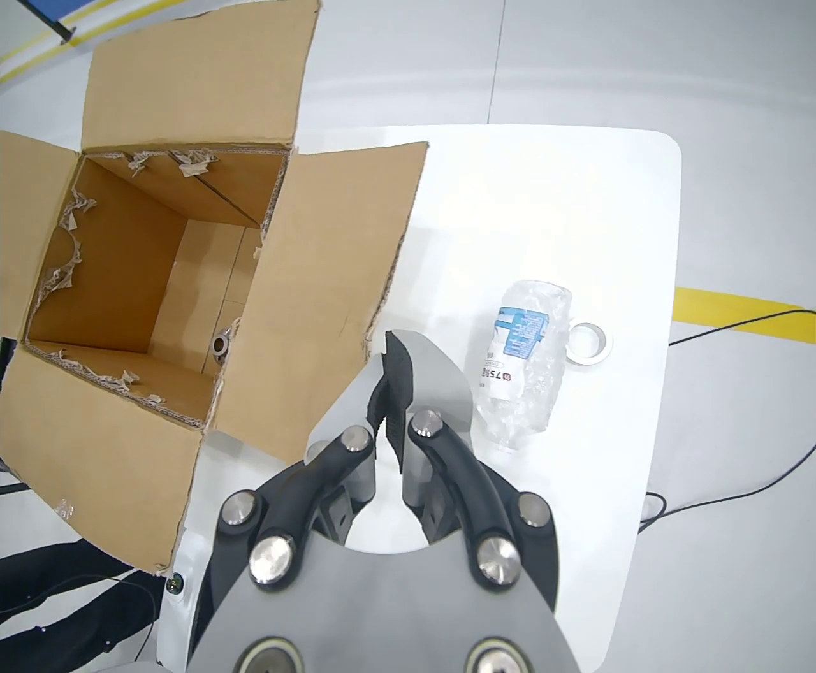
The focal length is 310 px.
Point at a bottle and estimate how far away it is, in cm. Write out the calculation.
Pixel: (523, 372)
Edges: (503, 447), (546, 282)
Apparent span = √((546 - 503)² + (447 - 282)²) = 171 px
True span ≈ 16.3 cm
Distance = focal length × true span / apparent span = 310 × 16.3 / 171 = 29.5 cm
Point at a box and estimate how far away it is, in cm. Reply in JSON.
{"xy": [188, 220], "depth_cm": 47.1}
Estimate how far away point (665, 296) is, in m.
0.309
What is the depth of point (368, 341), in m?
0.193
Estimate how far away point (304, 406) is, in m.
0.201
